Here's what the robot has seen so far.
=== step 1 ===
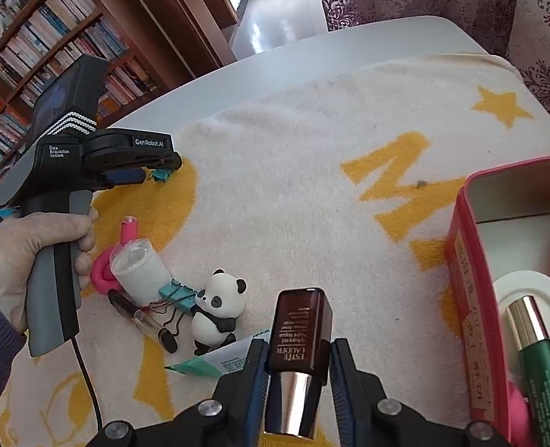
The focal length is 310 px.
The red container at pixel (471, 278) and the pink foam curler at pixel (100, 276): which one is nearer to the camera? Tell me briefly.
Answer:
That would be the red container.
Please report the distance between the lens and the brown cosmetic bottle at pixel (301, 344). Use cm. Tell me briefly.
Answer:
The camera is 10.1 centimetres from the brown cosmetic bottle at pixel (301, 344).
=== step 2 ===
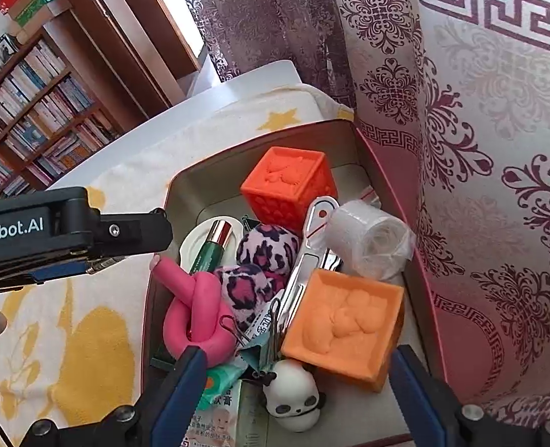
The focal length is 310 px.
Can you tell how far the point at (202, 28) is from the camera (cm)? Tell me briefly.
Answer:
The depth is 54.0 centimetres.
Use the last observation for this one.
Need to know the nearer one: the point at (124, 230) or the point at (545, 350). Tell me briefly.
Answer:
The point at (124, 230), by the look of it.
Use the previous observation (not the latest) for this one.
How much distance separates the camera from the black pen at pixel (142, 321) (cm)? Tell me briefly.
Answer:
The black pen at pixel (142, 321) sits about 21.3 centimetres away.
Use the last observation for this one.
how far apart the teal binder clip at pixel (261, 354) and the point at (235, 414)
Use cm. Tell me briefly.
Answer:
They're about 3.9 centimetres apart.
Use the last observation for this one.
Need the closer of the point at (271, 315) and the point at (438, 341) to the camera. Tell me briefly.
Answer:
It looks like the point at (438, 341) is nearer.
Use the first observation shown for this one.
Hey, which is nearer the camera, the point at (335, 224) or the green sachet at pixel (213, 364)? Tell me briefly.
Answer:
The green sachet at pixel (213, 364) is nearer.
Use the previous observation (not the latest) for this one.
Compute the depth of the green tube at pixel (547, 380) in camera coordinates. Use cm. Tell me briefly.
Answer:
The green tube at pixel (547, 380) sits about 8.2 centimetres away.
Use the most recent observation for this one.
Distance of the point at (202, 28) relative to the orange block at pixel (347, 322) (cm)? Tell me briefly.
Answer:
Looks like 63.1 centimetres.
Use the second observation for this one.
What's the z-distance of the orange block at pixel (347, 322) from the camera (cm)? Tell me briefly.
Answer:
Looks like 15.0 centimetres.
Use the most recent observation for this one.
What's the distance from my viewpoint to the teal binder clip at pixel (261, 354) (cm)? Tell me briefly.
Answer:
It's about 16.5 centimetres away.
